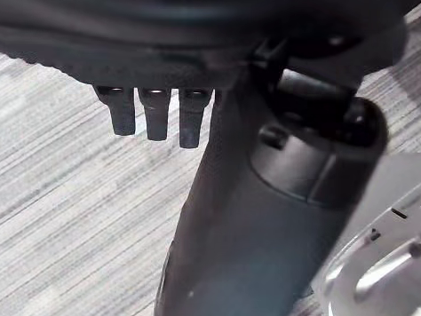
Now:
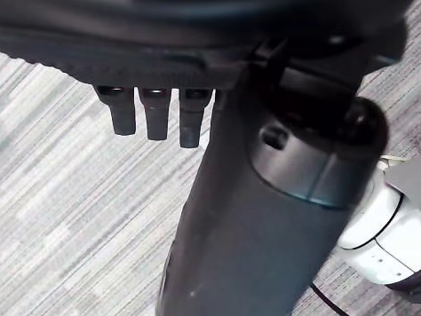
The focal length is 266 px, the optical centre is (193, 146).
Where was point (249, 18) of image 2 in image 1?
on the gripper
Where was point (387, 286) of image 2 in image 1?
out of view
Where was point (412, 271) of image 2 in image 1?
out of view
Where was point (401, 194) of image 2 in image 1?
out of view
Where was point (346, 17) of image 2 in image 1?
on the gripper
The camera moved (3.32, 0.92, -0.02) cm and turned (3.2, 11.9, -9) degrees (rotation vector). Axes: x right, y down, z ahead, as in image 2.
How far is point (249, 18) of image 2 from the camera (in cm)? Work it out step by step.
In image 1: it moves with the camera, so can't triangulate
Depth ≈ 4.2 cm
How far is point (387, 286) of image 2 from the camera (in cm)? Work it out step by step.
In image 1: out of view, so can't triangulate
Depth ≈ 73.8 cm
